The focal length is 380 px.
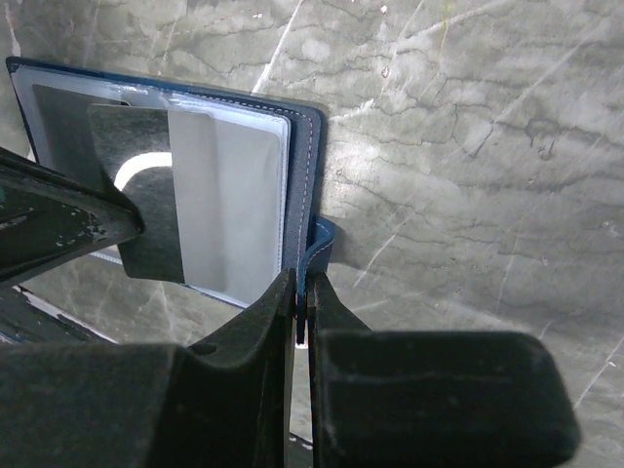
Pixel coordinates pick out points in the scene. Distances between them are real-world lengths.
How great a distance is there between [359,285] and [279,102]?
3.17 inches

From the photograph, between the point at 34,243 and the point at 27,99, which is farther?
the point at 27,99

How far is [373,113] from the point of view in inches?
5.19

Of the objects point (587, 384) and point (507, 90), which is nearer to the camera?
point (507, 90)

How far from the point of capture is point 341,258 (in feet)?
0.531

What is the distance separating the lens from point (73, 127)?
0.174 metres

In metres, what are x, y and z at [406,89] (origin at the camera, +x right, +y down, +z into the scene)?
(0.028, -0.046, 0.125)

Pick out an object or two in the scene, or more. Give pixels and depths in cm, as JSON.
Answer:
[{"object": "holder", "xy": [234, 194], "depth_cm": 15.9}]

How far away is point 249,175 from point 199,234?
0.138ft

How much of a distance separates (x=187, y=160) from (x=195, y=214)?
2.5 centimetres

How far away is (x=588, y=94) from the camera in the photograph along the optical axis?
0.351 feet

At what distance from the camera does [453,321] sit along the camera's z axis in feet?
0.506

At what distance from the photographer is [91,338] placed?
27.2 cm

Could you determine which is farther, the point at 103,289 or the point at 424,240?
the point at 103,289

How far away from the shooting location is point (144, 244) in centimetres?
18.6

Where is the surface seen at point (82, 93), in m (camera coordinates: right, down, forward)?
(-0.103, -0.060, 0.164)

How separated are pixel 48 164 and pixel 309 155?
0.142 metres

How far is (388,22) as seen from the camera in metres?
0.118
